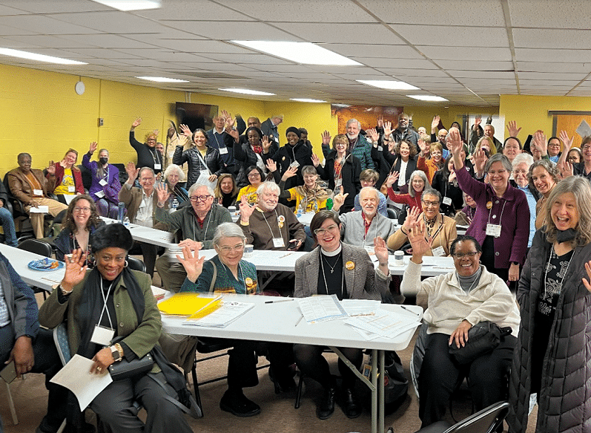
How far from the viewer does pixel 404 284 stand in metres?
3.84

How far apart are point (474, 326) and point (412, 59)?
309 centimetres

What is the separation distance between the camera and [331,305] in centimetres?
373

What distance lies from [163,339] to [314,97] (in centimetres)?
1115

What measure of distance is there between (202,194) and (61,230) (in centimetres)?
126

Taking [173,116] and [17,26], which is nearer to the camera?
[17,26]

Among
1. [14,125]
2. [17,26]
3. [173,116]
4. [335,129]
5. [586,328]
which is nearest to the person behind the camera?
[586,328]

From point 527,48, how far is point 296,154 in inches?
219

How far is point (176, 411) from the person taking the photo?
10.2 ft

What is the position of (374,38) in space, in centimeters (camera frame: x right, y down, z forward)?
(60, -134, 453)

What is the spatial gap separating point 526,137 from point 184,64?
5.79 meters

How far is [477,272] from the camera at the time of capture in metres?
3.79

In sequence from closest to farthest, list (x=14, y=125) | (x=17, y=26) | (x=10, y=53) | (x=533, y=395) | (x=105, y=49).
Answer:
1. (x=533, y=395)
2. (x=17, y=26)
3. (x=105, y=49)
4. (x=10, y=53)
5. (x=14, y=125)

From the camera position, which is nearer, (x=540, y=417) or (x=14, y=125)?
(x=540, y=417)

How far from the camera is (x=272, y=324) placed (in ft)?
11.1

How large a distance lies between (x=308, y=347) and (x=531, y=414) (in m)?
1.52

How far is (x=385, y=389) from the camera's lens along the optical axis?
3789mm

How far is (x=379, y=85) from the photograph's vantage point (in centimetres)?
947

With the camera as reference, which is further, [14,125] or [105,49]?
[14,125]

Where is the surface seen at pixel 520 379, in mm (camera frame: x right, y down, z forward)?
(1188, 858, 3169)

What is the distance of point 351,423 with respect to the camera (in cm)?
379

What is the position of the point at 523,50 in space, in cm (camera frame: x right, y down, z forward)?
(180, -131, 473)

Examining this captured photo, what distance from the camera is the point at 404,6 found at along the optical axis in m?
3.29
